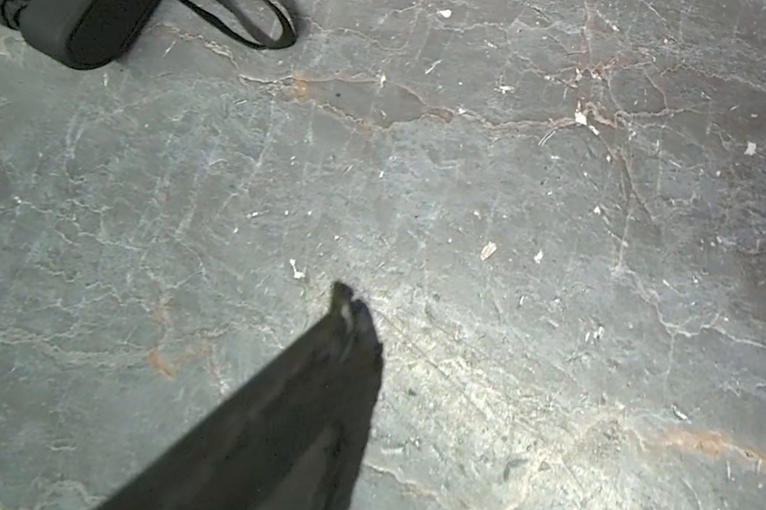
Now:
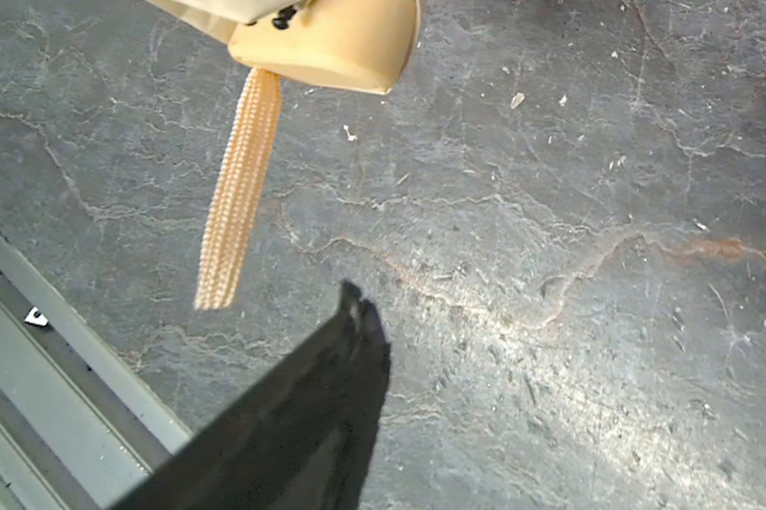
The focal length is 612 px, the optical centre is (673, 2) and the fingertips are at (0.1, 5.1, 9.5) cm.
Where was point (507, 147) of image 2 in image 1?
[474, 304]
